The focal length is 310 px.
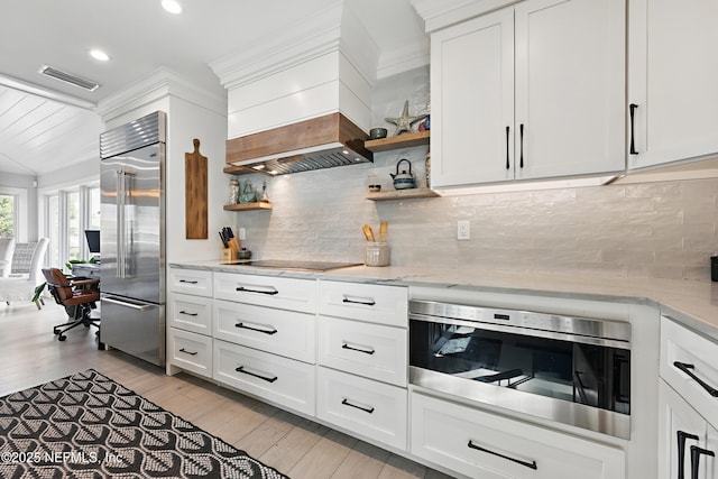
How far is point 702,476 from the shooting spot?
2.62 ft

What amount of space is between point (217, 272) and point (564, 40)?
2387 mm

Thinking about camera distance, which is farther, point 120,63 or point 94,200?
point 94,200

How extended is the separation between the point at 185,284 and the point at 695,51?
120 inches

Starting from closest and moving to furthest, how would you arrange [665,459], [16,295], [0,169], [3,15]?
1. [665,459]
2. [3,15]
3. [16,295]
4. [0,169]

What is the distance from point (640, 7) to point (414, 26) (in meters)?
1.13

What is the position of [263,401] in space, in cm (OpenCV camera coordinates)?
(-63, 106, 203)

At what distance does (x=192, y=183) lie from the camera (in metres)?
2.70

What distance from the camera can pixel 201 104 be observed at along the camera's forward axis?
277 centimetres

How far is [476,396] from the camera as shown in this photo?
133 cm

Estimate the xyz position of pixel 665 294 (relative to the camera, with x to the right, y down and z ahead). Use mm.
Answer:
(1103, 198, 1119)

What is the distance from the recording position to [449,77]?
170 centimetres

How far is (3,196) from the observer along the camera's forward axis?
591 cm

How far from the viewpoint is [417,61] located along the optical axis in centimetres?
220

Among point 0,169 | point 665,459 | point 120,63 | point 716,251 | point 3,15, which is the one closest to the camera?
point 665,459

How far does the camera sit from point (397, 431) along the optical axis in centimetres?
152

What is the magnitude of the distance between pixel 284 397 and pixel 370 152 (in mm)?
1748

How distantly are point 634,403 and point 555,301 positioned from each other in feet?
1.34

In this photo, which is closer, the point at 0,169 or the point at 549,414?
the point at 549,414

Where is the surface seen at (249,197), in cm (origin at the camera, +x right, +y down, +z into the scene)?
(-102, -39, 290)

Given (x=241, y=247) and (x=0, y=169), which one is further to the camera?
(x=0, y=169)

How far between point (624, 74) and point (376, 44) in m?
1.47

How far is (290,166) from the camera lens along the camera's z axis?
2490mm
